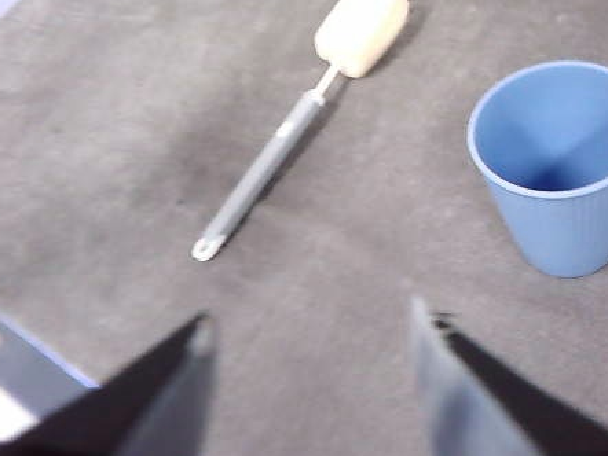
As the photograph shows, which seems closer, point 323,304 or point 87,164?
point 323,304

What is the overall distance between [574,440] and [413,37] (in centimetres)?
47.4

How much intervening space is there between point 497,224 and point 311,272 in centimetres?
12.8

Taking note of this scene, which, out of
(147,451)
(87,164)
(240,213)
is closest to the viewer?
(147,451)

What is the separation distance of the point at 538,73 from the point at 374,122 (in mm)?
181

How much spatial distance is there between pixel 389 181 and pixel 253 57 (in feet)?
0.698

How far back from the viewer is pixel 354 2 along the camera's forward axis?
1.633 feet

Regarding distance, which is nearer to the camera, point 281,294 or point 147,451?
point 147,451

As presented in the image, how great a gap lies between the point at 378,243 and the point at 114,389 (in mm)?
337

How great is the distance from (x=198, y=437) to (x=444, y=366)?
4.8 cm

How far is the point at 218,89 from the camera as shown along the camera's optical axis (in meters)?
0.573

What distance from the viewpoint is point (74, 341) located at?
1.567ft

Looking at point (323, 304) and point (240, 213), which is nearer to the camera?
point (323, 304)

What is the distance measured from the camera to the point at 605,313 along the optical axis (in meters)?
0.344

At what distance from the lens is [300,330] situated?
1.347 ft

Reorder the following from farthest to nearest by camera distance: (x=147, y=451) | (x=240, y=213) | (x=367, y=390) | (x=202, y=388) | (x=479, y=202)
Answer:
(x=240, y=213), (x=479, y=202), (x=367, y=390), (x=202, y=388), (x=147, y=451)

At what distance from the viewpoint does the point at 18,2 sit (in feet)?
2.682

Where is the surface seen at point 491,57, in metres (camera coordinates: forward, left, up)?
(0.471, -0.145, 0.132)

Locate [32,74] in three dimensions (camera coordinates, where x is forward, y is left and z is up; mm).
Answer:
(705, 306, 174)

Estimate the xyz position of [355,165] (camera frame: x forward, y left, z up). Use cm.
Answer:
(46.6, -3.9, 4.7)

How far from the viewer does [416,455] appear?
1.129ft

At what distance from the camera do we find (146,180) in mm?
543

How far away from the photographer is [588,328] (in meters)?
0.344
